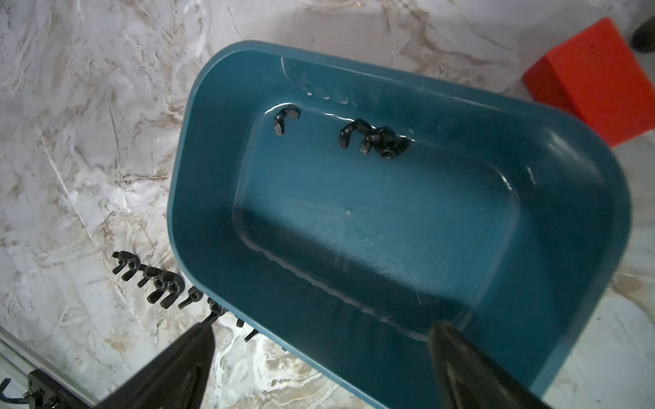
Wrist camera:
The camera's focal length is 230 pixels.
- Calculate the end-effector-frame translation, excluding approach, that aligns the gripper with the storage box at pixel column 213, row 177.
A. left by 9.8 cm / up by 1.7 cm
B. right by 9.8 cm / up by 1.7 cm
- A.
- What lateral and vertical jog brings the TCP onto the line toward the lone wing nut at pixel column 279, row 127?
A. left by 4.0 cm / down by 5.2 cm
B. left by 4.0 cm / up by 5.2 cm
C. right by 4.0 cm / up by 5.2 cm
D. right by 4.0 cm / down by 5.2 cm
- B.
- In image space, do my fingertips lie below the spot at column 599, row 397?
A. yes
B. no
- B.
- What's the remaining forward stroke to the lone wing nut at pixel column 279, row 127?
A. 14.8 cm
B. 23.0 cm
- A.
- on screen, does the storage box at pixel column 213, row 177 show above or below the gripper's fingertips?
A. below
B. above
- B.
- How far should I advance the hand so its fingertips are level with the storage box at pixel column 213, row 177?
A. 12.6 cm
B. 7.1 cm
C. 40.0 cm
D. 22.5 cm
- A.
